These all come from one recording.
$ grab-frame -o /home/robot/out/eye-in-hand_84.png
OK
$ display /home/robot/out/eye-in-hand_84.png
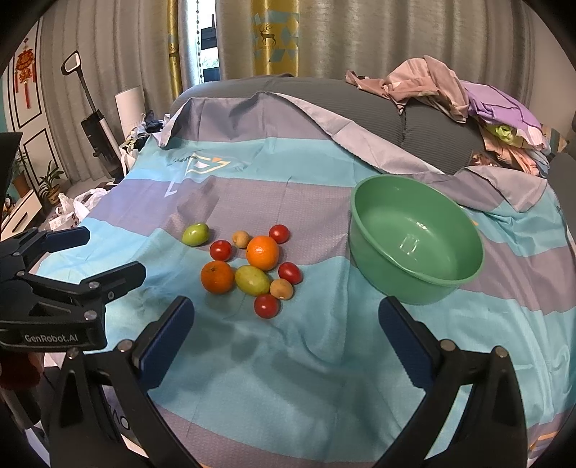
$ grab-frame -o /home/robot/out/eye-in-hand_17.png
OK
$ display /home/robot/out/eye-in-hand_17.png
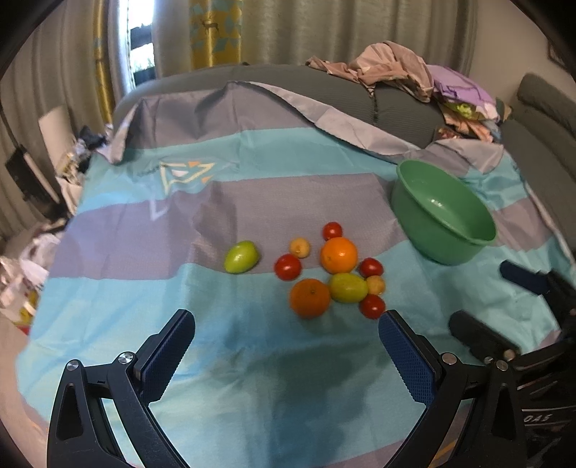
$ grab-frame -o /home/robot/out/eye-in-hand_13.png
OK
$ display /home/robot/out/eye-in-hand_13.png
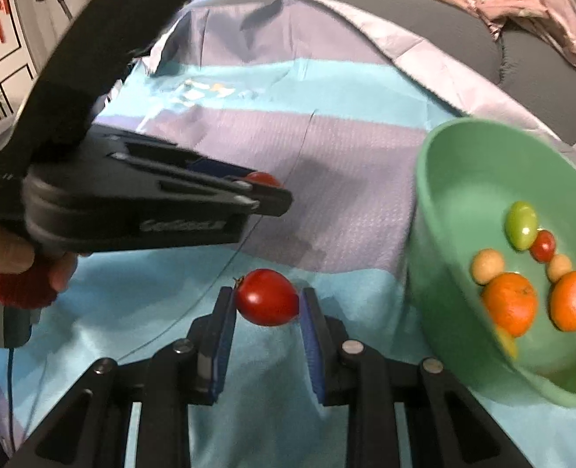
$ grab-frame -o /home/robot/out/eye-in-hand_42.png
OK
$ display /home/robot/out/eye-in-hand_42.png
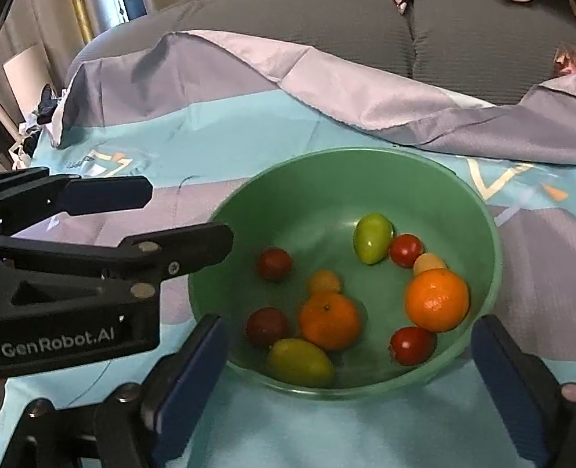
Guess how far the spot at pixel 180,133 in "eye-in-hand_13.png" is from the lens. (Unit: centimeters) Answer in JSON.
{"result_cm": 27.8}

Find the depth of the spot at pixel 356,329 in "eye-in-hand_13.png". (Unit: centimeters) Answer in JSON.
{"result_cm": 12.4}

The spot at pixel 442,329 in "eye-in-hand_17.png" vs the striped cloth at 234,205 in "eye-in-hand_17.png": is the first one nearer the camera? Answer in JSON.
{"result": true}

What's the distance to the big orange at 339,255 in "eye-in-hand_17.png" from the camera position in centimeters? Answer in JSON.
{"result_cm": 24.5}

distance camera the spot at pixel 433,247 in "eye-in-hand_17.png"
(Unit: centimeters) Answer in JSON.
{"result_cm": 25.3}

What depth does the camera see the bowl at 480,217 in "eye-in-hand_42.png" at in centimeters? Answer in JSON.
{"result_cm": 21.0}

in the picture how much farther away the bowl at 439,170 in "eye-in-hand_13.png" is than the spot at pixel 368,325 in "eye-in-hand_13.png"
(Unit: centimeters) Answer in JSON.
{"result_cm": 3.8}

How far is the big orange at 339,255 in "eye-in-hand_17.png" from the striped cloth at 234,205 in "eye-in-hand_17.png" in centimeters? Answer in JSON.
{"result_cm": 17.4}

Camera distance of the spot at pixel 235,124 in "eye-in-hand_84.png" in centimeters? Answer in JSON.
{"result_cm": 57.8}

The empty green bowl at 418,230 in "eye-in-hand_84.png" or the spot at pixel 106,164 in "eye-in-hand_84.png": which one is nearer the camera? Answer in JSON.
{"result": "empty green bowl at 418,230 in \"eye-in-hand_84.png\""}

